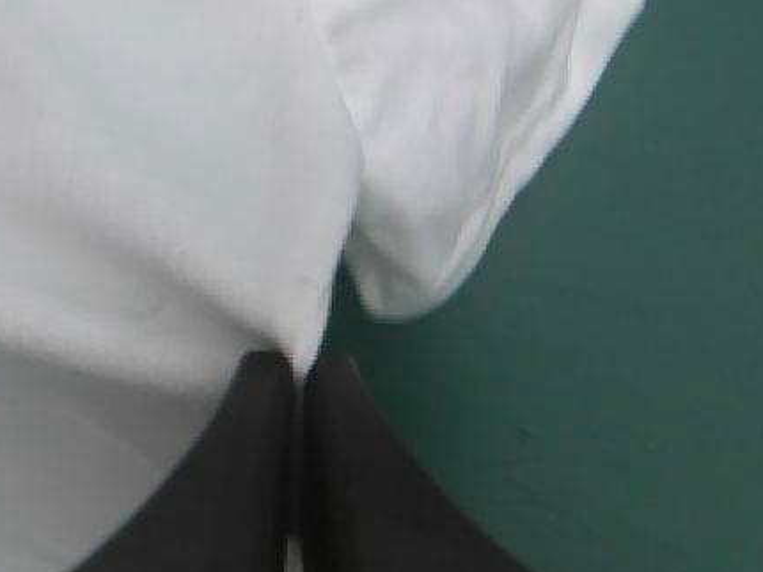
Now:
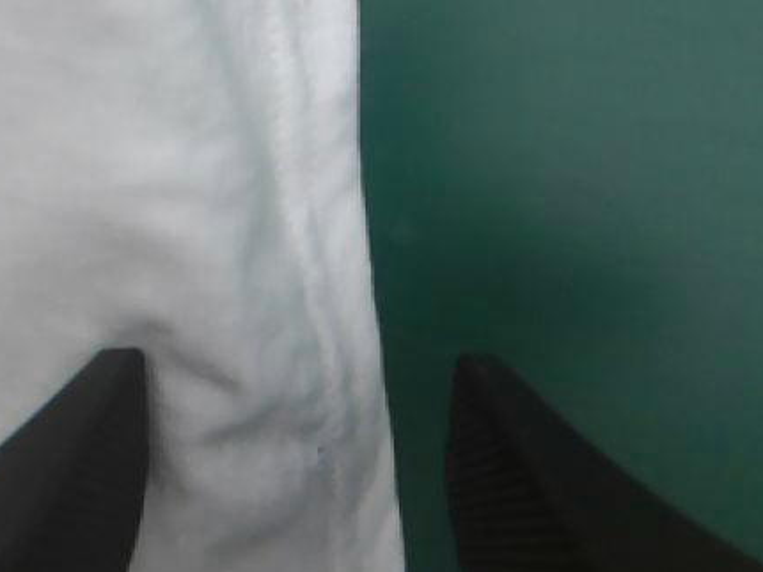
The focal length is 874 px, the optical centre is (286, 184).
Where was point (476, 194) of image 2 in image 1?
[576, 419]
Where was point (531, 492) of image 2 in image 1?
on the gripper
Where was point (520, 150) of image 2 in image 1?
[602, 400]
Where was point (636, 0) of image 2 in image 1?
[666, 336]
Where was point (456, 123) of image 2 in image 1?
[570, 380]
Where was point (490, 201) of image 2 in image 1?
[584, 425]
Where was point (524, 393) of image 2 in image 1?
on the gripper
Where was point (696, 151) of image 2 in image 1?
[692, 419]
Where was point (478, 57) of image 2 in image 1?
[585, 348]
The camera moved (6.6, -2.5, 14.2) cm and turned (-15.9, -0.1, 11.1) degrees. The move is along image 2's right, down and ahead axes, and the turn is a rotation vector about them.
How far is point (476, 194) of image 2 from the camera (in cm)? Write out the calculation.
Match in image 1: (576, 419)
Lens distortion: small
Corrected for the turn = (576, 419) rotated by (15.9, 0.1, -11.1) degrees = (586, 114)
Shift in x = 586 - 476 = 110 px
Pixels from centre = 586 - 286 = 300 px
Depth = (focal length · move right - pixels from centre · move ahead) / shift = (874 · 6.6 - 300 · 14.2) / 110 = (5768.4 - 4260) / 110 = 1508.4 / 110 = 13.7 cm
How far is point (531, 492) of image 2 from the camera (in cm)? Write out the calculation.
Match in image 1: it moves with the camera, so can't triangulate
Depth ≈ 8.7 cm
